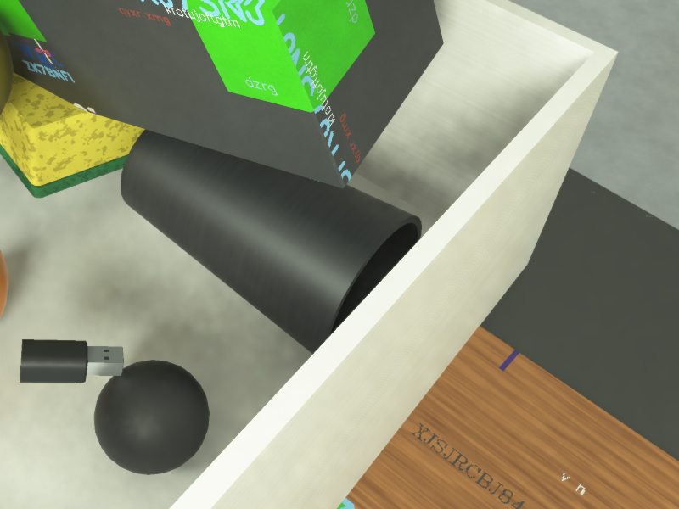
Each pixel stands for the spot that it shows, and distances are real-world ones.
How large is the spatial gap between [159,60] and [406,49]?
0.080 meters

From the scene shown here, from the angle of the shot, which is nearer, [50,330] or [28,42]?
[28,42]

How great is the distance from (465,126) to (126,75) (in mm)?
149

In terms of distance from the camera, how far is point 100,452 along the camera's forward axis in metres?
0.324

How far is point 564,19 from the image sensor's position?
1.684m

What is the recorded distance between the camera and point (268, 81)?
0.849 ft

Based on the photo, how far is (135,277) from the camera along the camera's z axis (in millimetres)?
380

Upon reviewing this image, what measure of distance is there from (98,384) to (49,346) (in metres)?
0.051

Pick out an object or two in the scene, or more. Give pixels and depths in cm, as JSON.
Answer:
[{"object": "ball", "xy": [151, 417], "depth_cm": 29.5}, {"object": "cup", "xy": [269, 231], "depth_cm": 32.9}]

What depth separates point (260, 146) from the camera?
0.965 feet

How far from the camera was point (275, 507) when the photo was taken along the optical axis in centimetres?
24.2

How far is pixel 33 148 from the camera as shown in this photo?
34.3 cm

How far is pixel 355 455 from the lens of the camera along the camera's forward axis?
300mm

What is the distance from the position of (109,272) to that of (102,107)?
7.7cm

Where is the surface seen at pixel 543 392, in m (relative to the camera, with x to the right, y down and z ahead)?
(0.084, 0.057, 0.369)

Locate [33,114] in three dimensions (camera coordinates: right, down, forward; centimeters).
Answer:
(-11.8, -5.4, 34.3)

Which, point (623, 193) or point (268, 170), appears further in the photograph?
point (623, 193)

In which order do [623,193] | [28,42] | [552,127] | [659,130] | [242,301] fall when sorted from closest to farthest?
[552,127], [28,42], [242,301], [623,193], [659,130]
